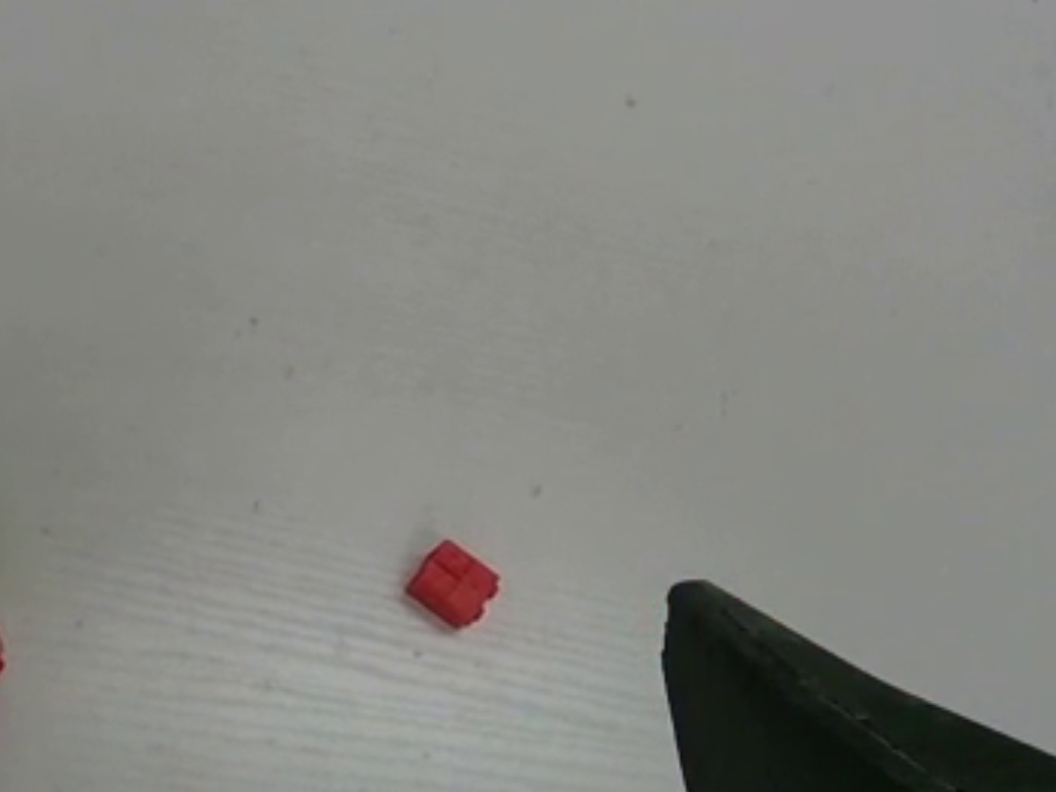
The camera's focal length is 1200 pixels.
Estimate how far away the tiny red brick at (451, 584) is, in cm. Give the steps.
Physical span: about 2.1 cm
Opposite edges: (421, 562), (483, 607)
Apparent span = sqrt((483 - 421)^2 + (607 - 562)^2) = 77 px
Depth = focal length * physical span / apparent span = 1200 * 2.1 / 77 = 32.7 cm
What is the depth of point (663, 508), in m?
0.378
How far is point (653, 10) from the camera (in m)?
0.443
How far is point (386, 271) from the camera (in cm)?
38.4
